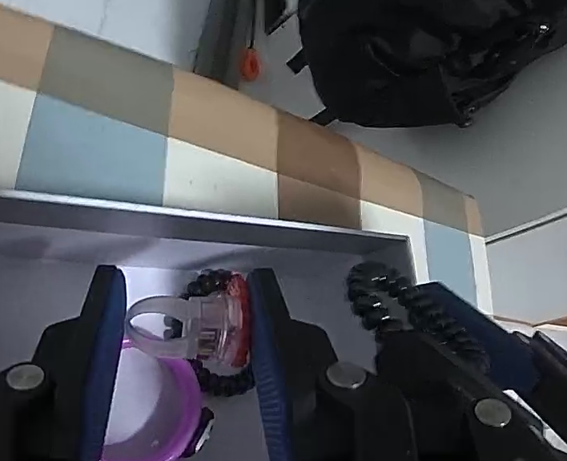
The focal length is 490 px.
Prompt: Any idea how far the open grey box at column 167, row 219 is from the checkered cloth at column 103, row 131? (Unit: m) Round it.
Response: roughly 0.08 meters

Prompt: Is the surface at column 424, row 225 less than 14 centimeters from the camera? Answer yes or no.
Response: no

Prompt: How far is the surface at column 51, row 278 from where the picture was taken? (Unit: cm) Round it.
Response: roughly 16 centimeters

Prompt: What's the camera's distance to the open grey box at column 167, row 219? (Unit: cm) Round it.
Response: roughly 14 centimeters

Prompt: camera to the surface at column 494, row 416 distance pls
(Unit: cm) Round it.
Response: roughly 8 centimeters

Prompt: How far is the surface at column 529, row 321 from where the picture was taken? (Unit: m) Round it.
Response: roughly 1.09 meters

